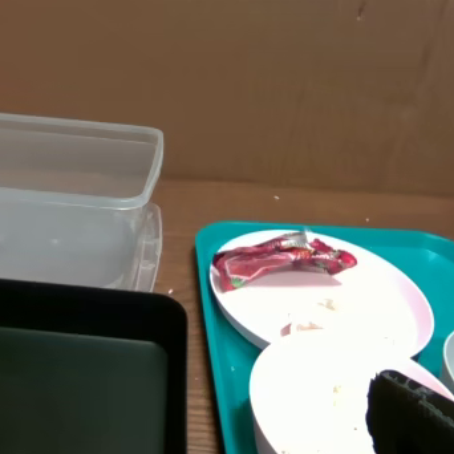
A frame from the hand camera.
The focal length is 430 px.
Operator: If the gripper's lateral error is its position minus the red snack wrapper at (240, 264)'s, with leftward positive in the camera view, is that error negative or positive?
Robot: positive
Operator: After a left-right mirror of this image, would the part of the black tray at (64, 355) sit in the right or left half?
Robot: right
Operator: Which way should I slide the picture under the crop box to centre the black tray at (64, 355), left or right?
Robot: right
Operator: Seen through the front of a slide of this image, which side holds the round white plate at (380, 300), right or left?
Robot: right
